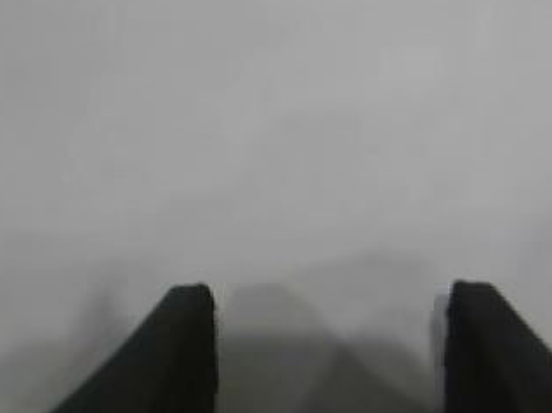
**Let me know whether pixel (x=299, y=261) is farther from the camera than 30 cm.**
no

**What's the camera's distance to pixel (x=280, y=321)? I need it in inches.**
5.5 in

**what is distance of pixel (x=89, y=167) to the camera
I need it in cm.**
15.1 cm

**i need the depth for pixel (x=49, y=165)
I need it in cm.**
15.2 cm

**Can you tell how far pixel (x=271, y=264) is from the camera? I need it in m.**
0.144 m

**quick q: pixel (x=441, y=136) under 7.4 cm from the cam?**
no

